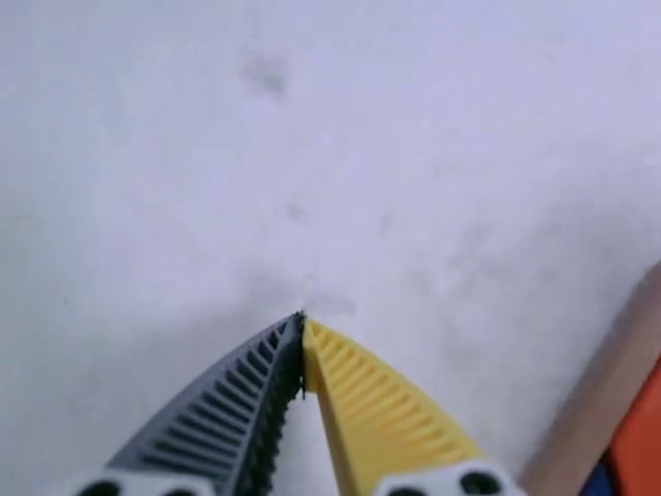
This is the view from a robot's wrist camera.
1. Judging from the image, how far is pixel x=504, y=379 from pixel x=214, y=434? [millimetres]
about 88 millimetres
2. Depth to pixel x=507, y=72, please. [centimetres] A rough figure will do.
about 16 centimetres
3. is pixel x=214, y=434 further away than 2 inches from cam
yes
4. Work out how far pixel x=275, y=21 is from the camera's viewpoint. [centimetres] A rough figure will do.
about 17 centimetres
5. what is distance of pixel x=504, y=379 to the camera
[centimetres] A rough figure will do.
about 14 centimetres
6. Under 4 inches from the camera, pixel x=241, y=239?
no
